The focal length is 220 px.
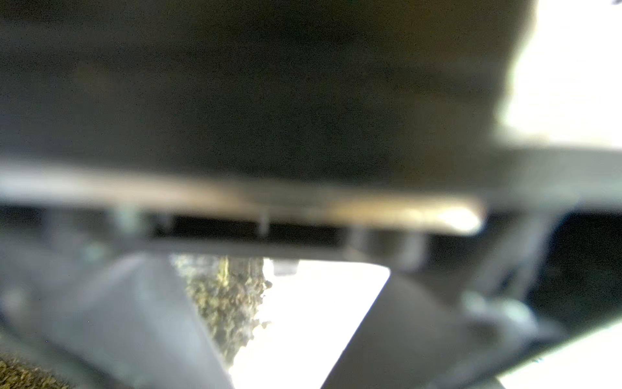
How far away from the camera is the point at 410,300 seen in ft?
0.183

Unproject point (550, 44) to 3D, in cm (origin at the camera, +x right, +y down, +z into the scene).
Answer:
(4.5, -2.5, 3.9)

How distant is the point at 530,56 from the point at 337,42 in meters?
0.035

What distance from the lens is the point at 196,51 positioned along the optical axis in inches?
1.27

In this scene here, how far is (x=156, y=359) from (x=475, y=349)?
73 mm

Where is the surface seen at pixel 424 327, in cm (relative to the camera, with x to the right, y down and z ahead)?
(3.1, 3.0, 5.3)

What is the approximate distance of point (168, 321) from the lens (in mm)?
63

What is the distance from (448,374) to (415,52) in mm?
62

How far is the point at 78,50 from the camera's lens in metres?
0.031

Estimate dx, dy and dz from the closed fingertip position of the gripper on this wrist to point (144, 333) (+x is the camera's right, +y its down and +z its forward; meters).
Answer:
(-0.038, -0.019, -0.042)

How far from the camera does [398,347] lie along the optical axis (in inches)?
2.37

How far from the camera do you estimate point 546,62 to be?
0.039m

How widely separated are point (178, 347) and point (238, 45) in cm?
7.5

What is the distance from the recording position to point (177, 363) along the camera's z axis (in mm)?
61

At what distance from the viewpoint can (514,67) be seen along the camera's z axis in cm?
3.9

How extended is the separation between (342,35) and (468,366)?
0.065 meters

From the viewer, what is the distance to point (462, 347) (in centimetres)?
4.6

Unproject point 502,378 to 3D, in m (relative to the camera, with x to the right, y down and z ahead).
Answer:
(0.041, 0.034, 0.044)

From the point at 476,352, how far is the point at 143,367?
0.073m
